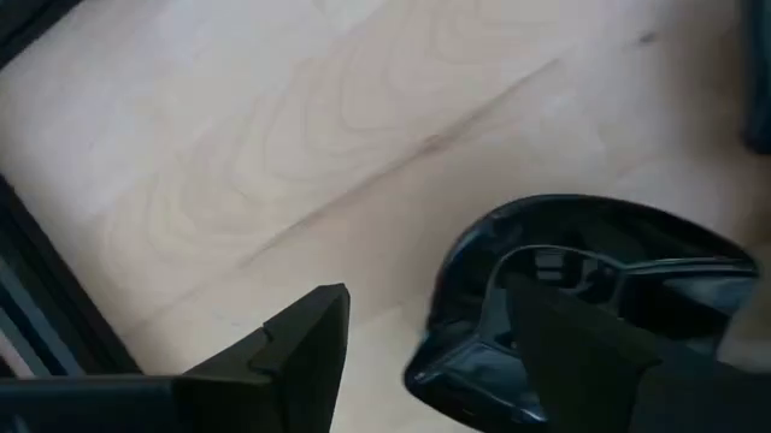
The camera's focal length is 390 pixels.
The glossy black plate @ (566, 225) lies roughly 1.7 inches from the fingertips.
